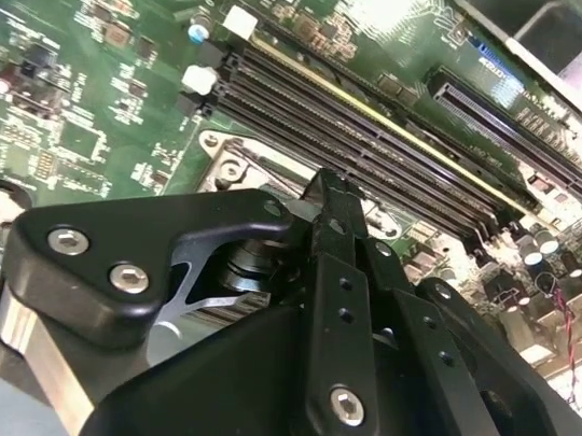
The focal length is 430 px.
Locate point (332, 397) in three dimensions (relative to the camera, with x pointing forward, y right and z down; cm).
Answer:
(6.3, 0.6, 2.7)

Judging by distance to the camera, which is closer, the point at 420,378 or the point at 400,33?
the point at 420,378

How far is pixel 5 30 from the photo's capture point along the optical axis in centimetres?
14.7

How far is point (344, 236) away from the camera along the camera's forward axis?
11.7 cm

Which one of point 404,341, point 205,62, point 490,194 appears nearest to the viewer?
point 404,341

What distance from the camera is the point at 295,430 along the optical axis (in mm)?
61

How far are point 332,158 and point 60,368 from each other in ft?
0.42

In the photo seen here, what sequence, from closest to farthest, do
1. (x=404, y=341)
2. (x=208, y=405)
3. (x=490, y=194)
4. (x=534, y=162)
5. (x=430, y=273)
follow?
1. (x=208, y=405)
2. (x=404, y=341)
3. (x=534, y=162)
4. (x=490, y=194)
5. (x=430, y=273)

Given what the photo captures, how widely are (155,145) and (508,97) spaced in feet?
0.46

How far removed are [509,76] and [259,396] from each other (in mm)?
144

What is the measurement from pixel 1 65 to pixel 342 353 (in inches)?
6.31

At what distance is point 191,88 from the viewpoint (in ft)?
0.47

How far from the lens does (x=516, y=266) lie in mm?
219

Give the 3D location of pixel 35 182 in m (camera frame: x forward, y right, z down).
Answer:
(0.190, -0.113, -0.016)

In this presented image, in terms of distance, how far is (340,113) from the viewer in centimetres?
16.1

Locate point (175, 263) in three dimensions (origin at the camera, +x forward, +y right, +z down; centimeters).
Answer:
(8.6, -2.3, 0.9)

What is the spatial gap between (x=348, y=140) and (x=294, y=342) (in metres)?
0.11

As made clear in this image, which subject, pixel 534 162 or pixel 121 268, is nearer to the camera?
pixel 121 268

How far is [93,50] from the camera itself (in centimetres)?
15.1

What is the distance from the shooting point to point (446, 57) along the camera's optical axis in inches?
5.85

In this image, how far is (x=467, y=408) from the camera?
70 millimetres
